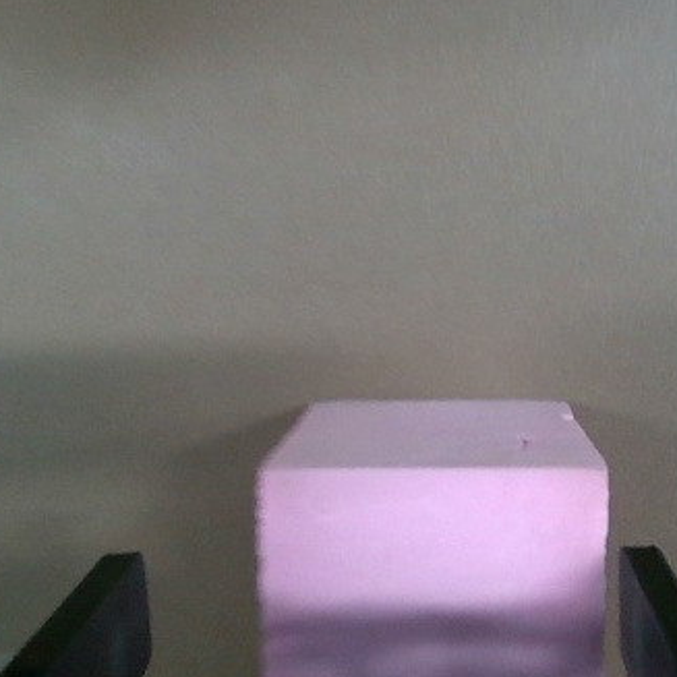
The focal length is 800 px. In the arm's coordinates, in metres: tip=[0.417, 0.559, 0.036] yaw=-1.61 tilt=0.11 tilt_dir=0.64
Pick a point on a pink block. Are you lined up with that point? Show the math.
Pink block: at (431, 533)
Spot straight below the gripper: (387, 559)
Gap right in the picture: about 0.011 m
Gap up in the picture: about 0.016 m
Picture right, in the arm's axes = (cos(yaw), sin(yaw)) = (cos(-1.61), sin(-1.61)) = (-0.039, -0.999)
Picture up, in the arm's axes = (-sin(yaw), cos(yaw)) = (0.999, -0.039)
Move = gap right * picture right + gap up * picture up = 0.011 * (-0.039, -0.999) + 0.016 * (0.999, -0.039) = (0.016, -0.012) m
New position = tip + move = (0.417, 0.559) + (0.016, -0.012) = (0.433, 0.547) m
Length of the move = sqrt(0.016^2 + (-0.012)^2) = 0.02000 m
Lined up (within 0.02 m)? 0.02000 >= 0.02, so no
